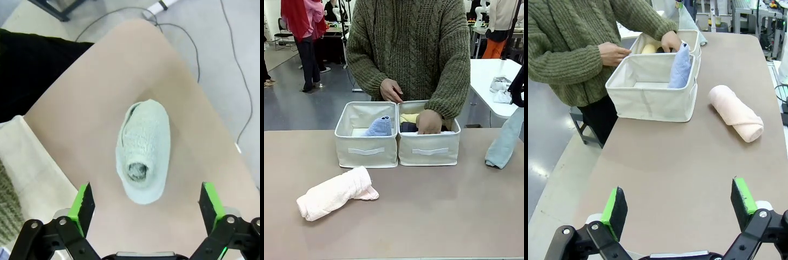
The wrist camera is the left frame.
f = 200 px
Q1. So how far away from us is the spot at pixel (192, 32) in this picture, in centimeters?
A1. Looks like 103.8cm.

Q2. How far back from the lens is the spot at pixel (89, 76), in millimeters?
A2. About 323mm.

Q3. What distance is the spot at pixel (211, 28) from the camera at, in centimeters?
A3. About 100.1cm from the camera.

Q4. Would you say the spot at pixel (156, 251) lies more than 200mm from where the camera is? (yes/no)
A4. Yes

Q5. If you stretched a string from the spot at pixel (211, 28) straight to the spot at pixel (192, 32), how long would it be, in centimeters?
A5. My estimate is 11.8cm.

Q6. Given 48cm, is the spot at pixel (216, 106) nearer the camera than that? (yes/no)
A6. No

